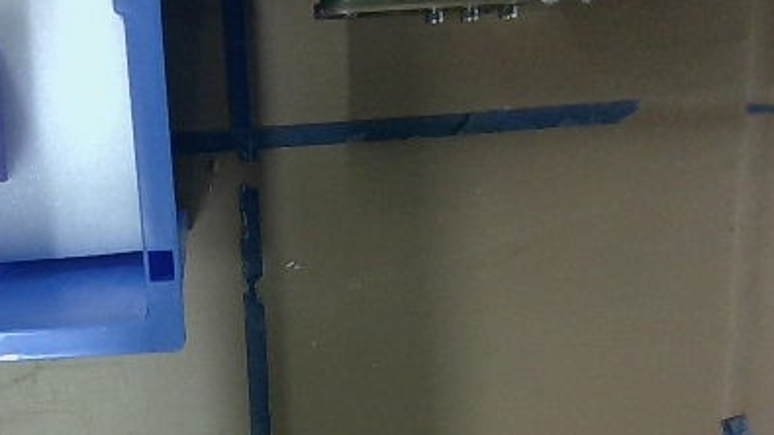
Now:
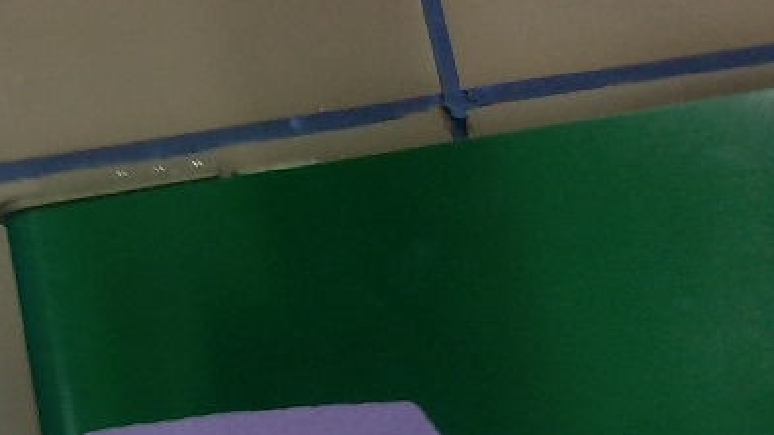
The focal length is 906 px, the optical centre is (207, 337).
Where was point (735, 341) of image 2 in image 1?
out of view
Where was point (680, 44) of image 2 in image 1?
out of view
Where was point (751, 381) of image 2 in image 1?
out of view
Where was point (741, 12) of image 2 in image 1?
out of view
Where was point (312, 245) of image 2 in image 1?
out of view
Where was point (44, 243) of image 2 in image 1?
out of view
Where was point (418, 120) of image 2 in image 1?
out of view
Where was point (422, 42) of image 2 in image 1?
out of view
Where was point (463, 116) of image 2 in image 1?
out of view
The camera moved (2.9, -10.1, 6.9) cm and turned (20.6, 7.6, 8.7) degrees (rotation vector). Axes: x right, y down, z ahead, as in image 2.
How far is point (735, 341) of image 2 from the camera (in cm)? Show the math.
In image 1: out of view, so can't triangulate
Depth by eye ≈ 34.9 cm
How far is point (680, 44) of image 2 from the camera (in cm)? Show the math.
In image 1: out of view, so can't triangulate
Depth by eye ≈ 44.6 cm
